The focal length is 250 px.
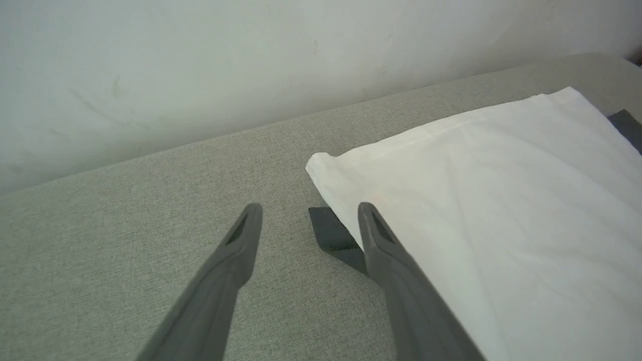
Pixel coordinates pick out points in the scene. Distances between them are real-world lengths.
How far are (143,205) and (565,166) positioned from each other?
0.413m

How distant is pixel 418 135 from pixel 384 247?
0.693 feet

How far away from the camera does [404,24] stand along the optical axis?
0.305 meters

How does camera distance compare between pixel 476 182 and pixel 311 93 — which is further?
pixel 311 93

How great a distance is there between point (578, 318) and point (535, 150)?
16.6 centimetres

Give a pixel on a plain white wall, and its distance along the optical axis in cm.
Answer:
(200, 75), 29.6 cm

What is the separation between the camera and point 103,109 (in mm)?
299

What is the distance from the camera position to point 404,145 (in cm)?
25.0

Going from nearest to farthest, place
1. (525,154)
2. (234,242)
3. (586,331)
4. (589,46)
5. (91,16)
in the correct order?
(234,242) < (586,331) < (91,16) < (525,154) < (589,46)

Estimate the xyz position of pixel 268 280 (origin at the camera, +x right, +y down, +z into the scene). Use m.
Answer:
(-0.037, 0.076, 0.179)

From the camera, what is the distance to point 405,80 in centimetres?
40.5

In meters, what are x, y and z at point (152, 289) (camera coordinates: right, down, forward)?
(-0.118, 0.081, 0.172)

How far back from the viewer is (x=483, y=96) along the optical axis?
0.318m

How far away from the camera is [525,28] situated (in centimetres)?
36.4

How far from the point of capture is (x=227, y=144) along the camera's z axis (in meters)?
0.250

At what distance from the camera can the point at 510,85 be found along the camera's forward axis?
33.5 cm

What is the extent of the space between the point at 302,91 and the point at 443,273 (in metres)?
0.291

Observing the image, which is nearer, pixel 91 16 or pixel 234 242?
pixel 234 242
